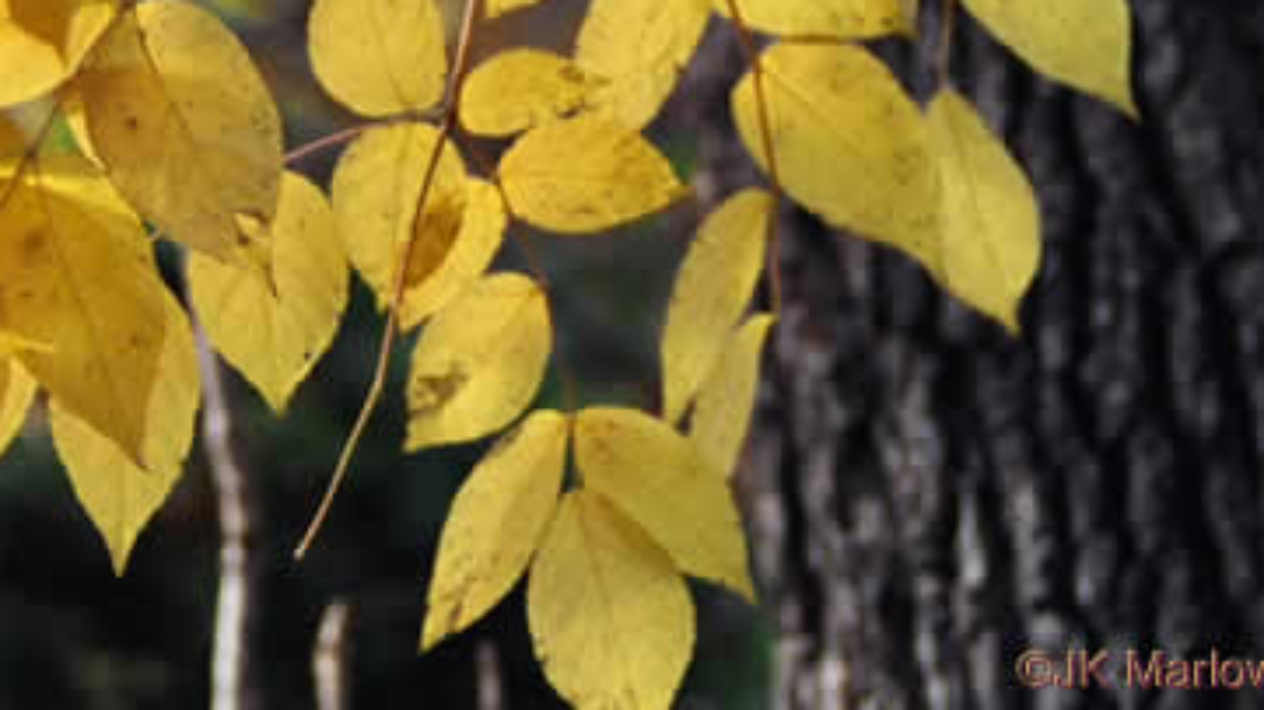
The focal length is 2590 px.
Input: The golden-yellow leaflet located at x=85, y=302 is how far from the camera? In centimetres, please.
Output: It's roughly 60.4 cm from the lens.
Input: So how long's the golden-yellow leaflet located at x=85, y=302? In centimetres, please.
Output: It's about 7.2 cm long.
